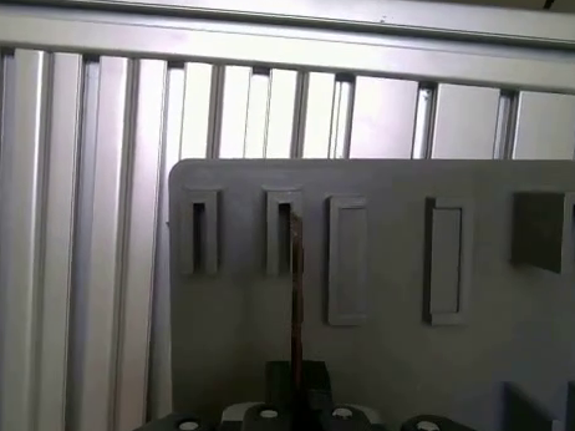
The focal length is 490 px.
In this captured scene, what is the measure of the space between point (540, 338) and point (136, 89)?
0.741 feet

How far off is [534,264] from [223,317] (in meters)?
0.140

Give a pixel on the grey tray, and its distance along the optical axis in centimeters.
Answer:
(464, 348), 23.8 centimeters

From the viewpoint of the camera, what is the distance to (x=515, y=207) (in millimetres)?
233

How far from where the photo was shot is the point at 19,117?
222 mm

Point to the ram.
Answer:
[293,298]

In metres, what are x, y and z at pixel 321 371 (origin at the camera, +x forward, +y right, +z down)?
(0.151, 0.010, 0.048)

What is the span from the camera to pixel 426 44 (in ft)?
0.780

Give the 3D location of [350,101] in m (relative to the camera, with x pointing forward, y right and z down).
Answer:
(0.235, 0.029, -0.053)

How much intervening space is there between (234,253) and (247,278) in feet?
0.043

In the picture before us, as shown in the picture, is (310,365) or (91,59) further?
(91,59)

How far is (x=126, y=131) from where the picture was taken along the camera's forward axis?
227mm

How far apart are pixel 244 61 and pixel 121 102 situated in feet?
0.198

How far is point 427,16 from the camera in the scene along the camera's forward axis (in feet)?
0.770

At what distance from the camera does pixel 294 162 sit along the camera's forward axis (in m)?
0.225

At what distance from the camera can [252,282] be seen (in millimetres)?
227

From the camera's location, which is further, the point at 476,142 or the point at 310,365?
the point at 476,142

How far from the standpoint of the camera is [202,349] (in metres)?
0.228
